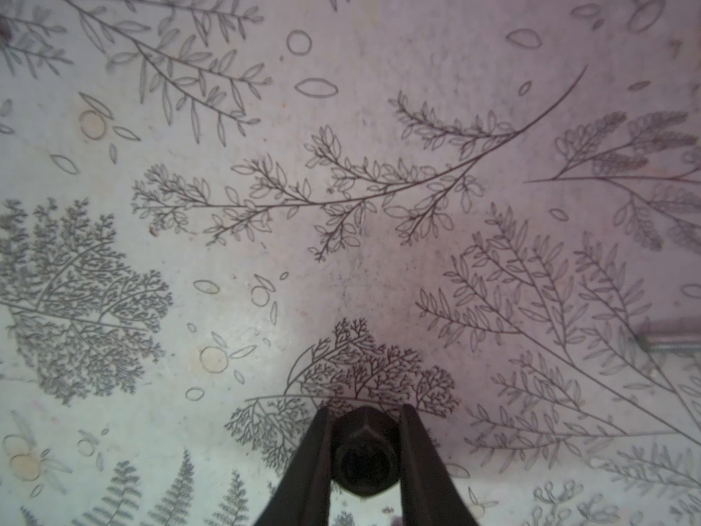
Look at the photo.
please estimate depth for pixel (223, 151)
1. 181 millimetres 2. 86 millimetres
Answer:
2
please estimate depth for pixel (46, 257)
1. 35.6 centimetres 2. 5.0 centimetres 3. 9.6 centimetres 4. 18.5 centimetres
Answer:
3
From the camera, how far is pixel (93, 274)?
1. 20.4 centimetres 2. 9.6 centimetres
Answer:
2
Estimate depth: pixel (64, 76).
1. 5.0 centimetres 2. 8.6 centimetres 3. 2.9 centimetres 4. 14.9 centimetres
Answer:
2
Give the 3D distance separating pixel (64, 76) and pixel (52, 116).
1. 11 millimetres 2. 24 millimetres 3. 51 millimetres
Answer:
1
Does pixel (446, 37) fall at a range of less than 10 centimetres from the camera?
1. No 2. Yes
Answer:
2
